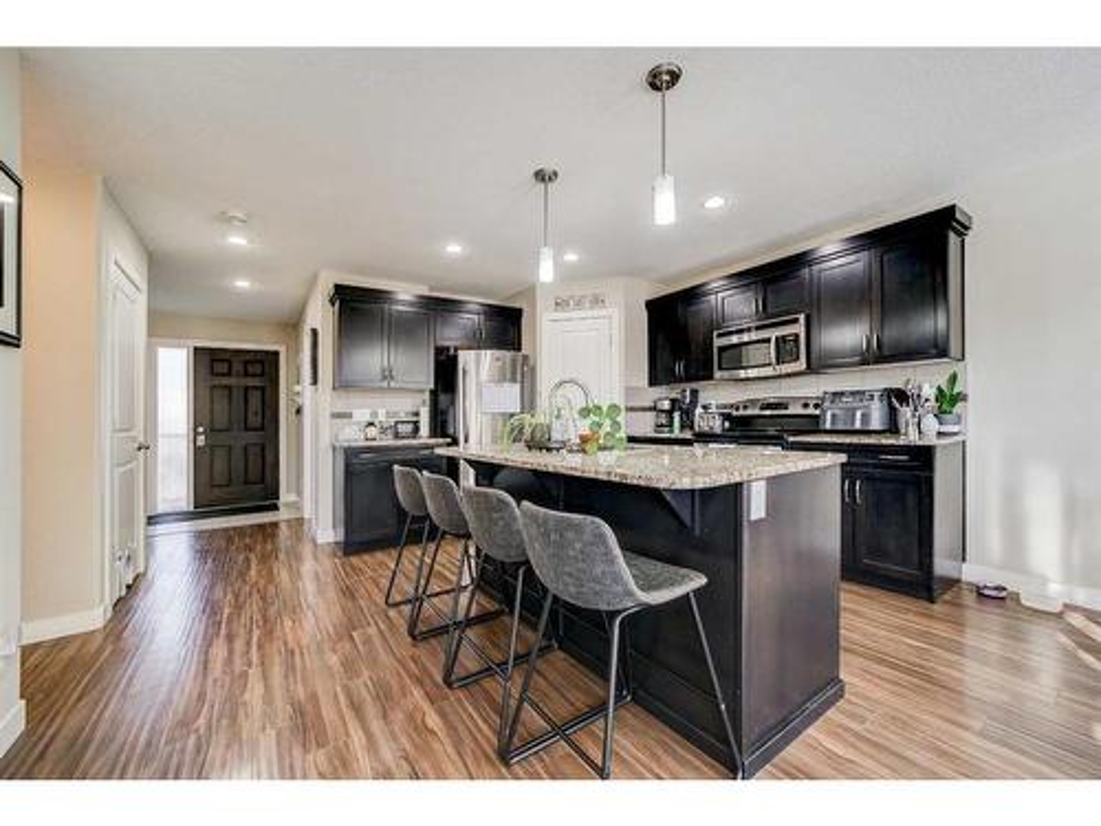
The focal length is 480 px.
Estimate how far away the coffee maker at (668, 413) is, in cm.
495.7
